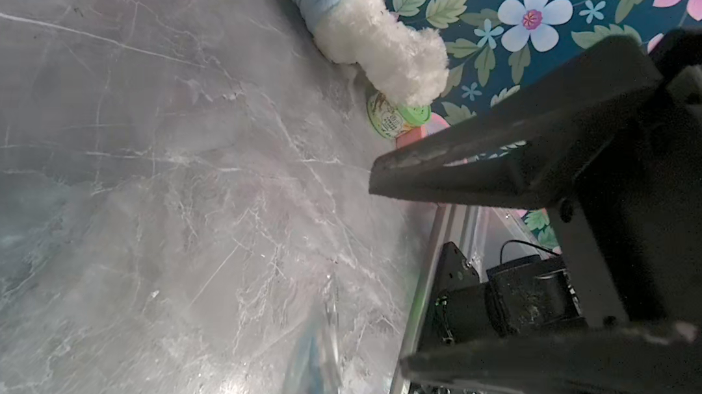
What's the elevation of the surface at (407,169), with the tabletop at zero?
About 0.224 metres.
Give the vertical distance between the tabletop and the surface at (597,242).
About 0.253 metres.
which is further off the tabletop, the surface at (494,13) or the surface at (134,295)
The surface at (494,13).
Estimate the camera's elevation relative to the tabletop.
About 0.294 metres.
